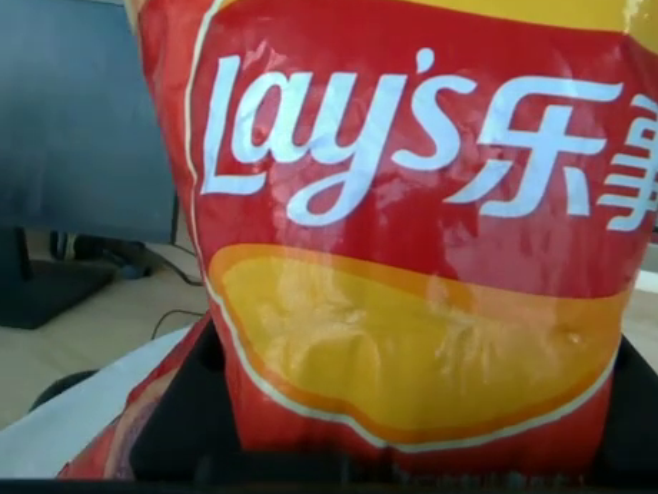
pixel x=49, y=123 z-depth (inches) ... 19.3
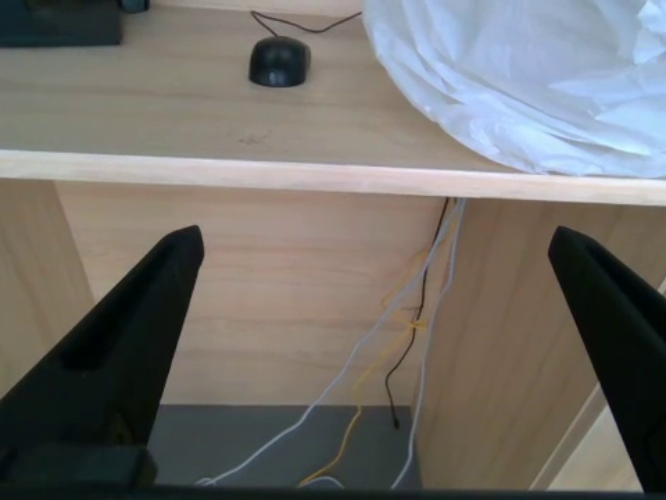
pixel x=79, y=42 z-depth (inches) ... 18.1
